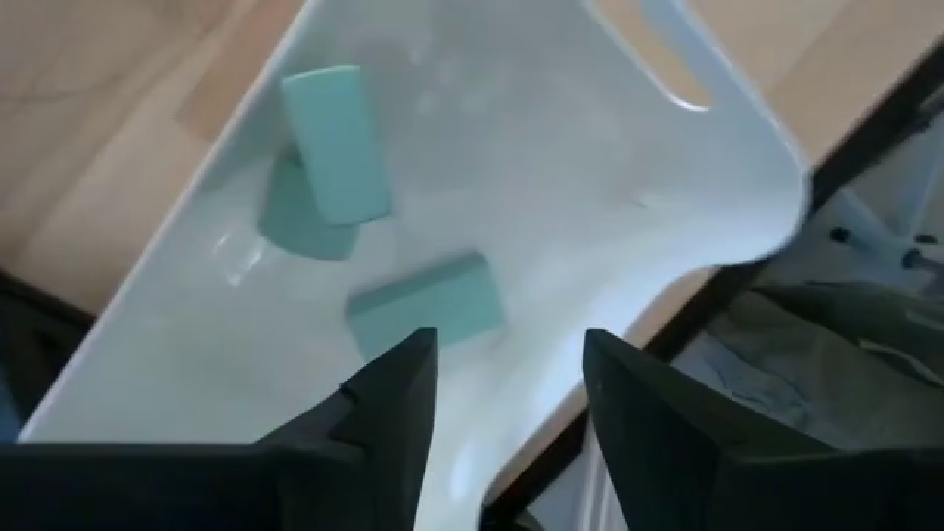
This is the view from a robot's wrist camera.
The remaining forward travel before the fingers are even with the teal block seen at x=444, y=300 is 0.092 meters.
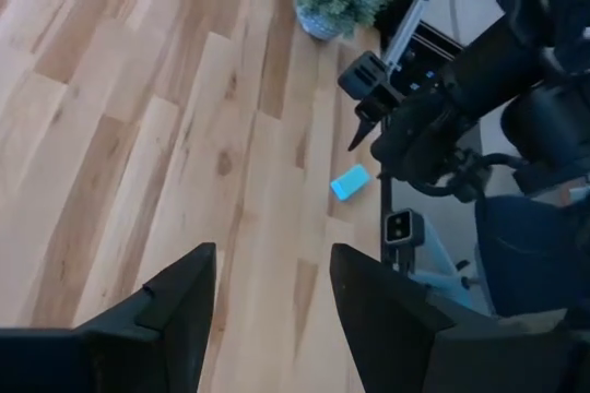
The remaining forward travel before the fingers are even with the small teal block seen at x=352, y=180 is 0.393 meters.
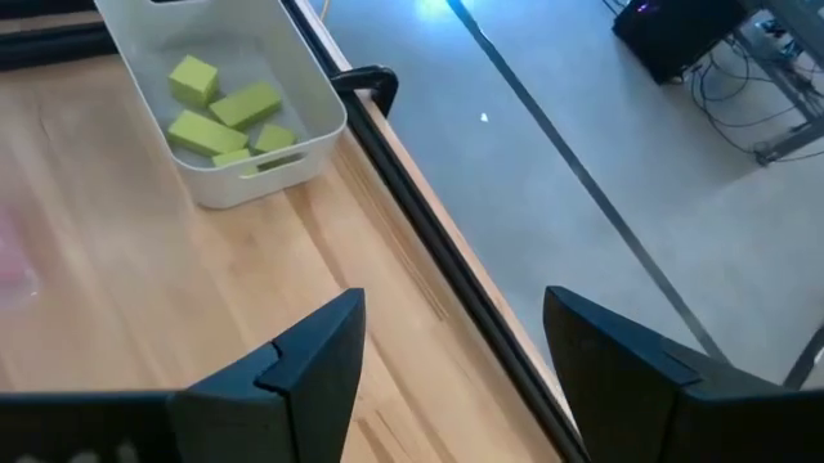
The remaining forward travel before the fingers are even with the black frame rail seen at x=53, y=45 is 0.295 meters.
